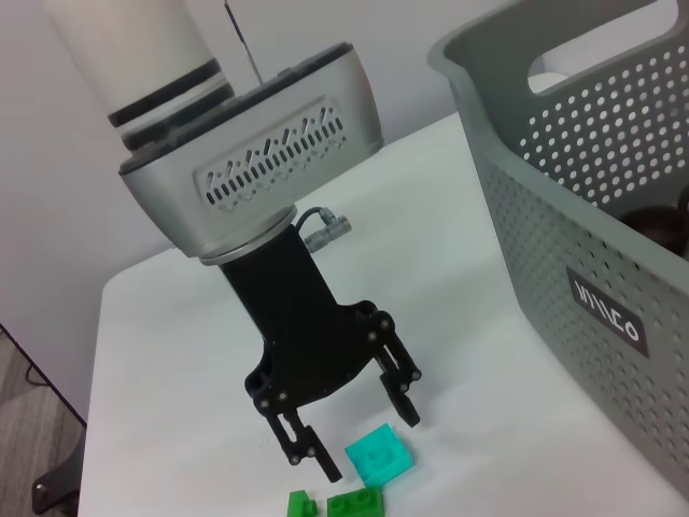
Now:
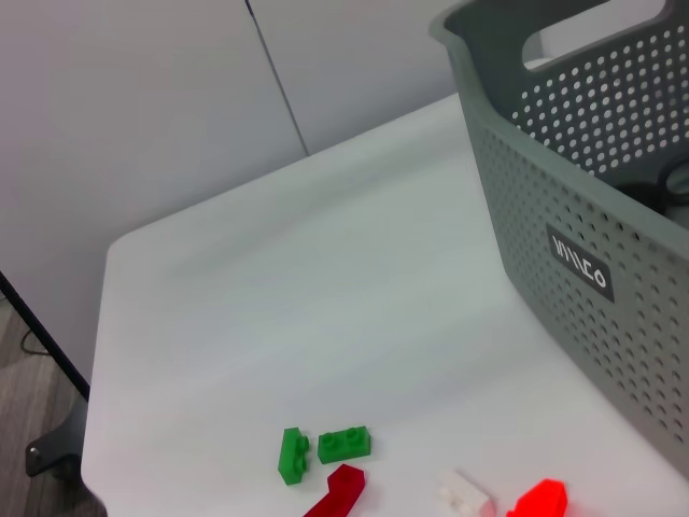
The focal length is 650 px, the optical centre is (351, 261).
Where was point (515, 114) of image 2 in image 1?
[523, 141]
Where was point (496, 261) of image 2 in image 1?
[509, 294]
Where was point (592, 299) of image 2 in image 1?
[623, 351]
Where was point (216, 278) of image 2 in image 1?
[215, 318]
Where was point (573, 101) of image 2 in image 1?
[584, 125]
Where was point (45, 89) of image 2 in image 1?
[33, 127]
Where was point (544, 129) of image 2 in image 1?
[554, 155]
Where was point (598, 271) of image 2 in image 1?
[629, 324]
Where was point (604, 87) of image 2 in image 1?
[616, 108]
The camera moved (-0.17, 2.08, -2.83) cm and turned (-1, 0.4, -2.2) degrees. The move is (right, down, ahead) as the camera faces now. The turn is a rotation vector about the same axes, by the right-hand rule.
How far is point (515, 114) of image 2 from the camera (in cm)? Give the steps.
In image 1: (523, 141)
Lens distortion: small
With the camera's turn undone = (523, 141) rotated by (1, -0.4, 2.2) degrees = (523, 136)
Disparity in y = 136 - 114 = 22 px
Pixels from centre = 136 - 261 = -125 px
Depth = (focal length · move down - pixels from centre · move ahead) / disparity = (650 · 2.08 - (-125) · (-2.83)) / 22 = (1352 - 353.75) / 22 = 998.25 / 22 = 45.4 cm
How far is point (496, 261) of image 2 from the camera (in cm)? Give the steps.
In image 1: (509, 294)
Lens distortion: small
With the camera's turn undone = (509, 294) rotated by (1, -0.4, 2.2) degrees = (503, 289)
Disparity in y = 289 - 261 = 28 px
Pixels from centre = 289 - 261 = 28 px
Depth = (focal length · move down - pixels from centre · move ahead) / disparity = (650 · 2.08 - 28 · (-2.83)) / 28 = (1352 - (-79.24)) / 28 = 1431.24 / 28 = 51.1 cm
